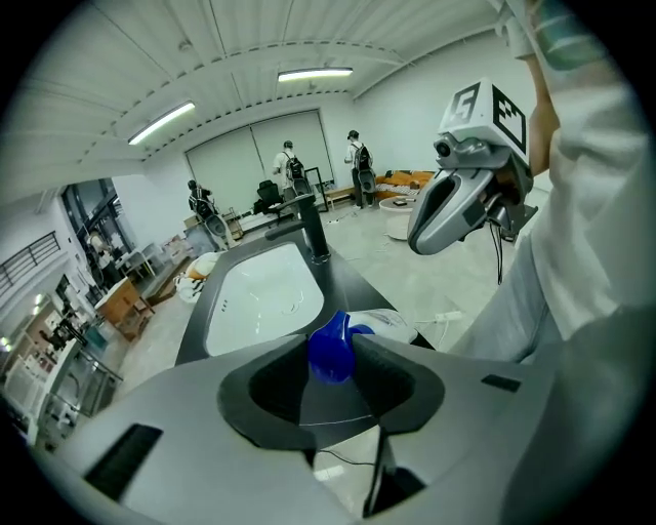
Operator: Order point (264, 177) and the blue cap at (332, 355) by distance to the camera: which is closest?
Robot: The blue cap at (332, 355).
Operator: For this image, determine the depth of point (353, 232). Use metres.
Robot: About 2.494 metres.
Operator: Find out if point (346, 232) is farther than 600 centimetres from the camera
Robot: Nope.
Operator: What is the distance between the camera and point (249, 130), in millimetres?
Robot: About 3023 millimetres.
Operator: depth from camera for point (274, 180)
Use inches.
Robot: About 148.6 inches.
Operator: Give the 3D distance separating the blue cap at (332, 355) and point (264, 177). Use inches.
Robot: About 179.7 inches.
